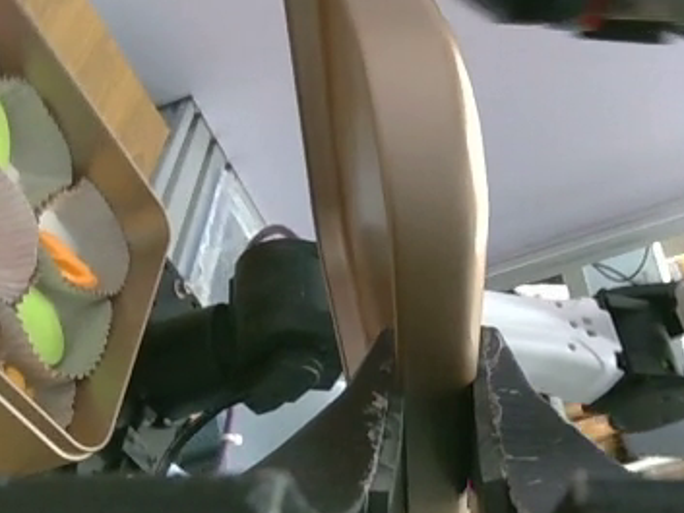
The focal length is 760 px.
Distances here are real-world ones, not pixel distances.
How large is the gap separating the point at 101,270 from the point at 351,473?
0.404 meters

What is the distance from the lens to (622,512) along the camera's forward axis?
0.032 m

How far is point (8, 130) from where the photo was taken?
0.436 m

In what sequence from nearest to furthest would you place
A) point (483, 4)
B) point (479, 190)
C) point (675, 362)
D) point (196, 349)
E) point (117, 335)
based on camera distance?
point (479, 190)
point (483, 4)
point (117, 335)
point (196, 349)
point (675, 362)

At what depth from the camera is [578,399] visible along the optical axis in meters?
0.513

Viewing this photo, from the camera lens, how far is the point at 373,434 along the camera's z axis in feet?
0.303

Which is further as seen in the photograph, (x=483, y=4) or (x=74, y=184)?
(x=74, y=184)

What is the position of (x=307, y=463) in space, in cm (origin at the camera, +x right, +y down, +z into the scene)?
(-0.4, 2.3, 8.4)

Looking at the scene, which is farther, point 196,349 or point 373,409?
point 196,349

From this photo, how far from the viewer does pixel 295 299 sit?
1.456 feet

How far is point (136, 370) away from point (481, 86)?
16.80 inches

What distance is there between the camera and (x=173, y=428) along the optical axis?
1.622 feet

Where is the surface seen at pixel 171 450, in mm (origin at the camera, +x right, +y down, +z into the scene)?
(-104, 120, 486)

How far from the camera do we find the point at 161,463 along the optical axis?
476mm

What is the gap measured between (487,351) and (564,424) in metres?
0.033

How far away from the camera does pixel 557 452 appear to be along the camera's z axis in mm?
84

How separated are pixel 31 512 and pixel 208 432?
1.743 feet

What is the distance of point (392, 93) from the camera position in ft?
0.311

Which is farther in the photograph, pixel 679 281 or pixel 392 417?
pixel 679 281

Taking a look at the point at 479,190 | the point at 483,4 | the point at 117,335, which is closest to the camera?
the point at 479,190

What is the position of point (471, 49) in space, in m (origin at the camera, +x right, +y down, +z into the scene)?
(0.122, -0.194, 0.699)

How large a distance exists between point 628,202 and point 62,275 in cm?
60.9

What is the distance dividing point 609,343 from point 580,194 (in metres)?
0.338
